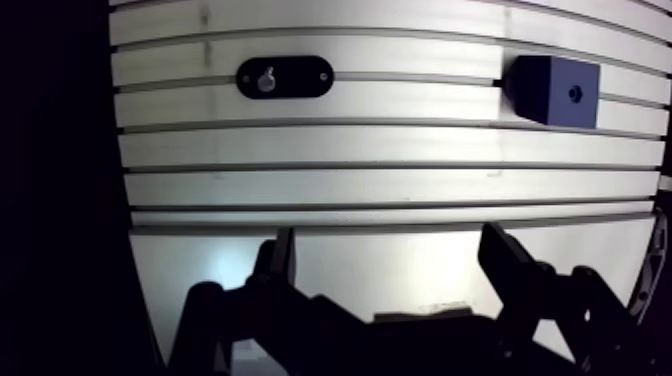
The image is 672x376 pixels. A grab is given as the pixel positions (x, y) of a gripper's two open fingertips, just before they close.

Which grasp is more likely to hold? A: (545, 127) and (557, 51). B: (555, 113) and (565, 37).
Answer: A

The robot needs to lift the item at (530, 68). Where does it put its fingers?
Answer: [[550, 128], [555, 50]]

